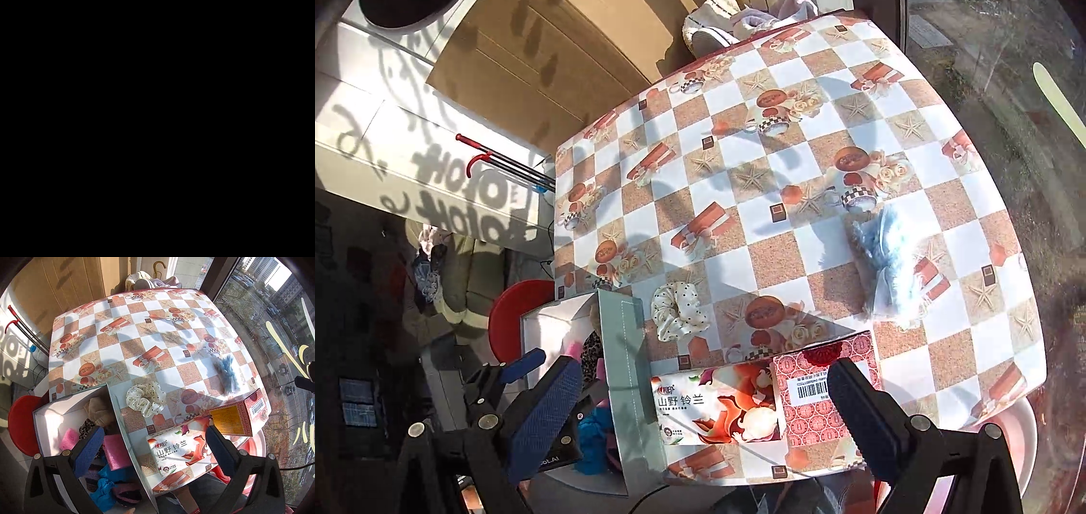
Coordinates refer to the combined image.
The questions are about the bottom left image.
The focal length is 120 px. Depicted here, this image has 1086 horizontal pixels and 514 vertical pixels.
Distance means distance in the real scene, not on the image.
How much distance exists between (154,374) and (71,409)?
24.2 centimetres

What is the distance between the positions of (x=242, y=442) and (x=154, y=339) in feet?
1.476

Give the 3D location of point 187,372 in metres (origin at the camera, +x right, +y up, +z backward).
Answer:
(0.095, 0.056, -0.341)

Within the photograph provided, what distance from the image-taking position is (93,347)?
0.323 m

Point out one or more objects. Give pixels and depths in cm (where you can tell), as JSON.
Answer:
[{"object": "white box", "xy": [118, 414]}, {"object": "cream polka-dot scrunchie", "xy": [145, 398], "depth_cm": 28.9}, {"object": "tissue pack", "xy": [181, 451], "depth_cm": 22.3}, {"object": "red stool", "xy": [19, 425]}, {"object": "red-and-yellow carton", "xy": [240, 414], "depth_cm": 19.1}, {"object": "beige sock", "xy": [98, 409], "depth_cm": 23.1}]

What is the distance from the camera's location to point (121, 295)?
1.268 ft

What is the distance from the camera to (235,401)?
0.681 feet

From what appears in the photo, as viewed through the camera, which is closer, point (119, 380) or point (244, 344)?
point (119, 380)

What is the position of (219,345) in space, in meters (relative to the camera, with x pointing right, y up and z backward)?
(0.246, 0.176, -0.390)

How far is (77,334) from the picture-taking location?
1.075ft

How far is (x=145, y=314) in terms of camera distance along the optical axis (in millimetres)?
379

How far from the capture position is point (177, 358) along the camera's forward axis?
349mm

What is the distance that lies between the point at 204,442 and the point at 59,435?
374 millimetres

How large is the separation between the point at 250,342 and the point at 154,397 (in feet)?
2.387

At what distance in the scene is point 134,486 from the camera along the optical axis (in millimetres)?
224

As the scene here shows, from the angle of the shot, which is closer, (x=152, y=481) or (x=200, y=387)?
(x=152, y=481)

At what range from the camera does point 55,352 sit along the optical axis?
30.1 centimetres

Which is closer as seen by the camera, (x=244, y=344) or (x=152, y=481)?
(x=152, y=481)
